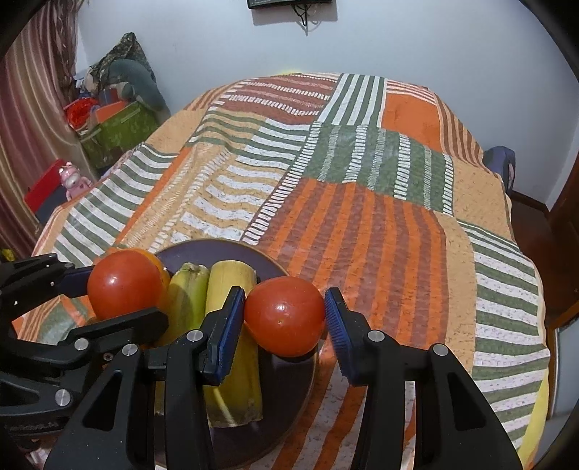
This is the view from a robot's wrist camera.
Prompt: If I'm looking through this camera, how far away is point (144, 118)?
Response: 1105 millimeters

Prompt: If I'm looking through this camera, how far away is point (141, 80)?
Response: 909 millimeters

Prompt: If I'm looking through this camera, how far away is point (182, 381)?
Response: 53 millimeters

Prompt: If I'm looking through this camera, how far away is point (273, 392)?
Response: 113 millimeters

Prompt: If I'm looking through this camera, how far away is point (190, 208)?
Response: 225 millimeters

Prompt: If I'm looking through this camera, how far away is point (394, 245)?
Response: 174 millimeters

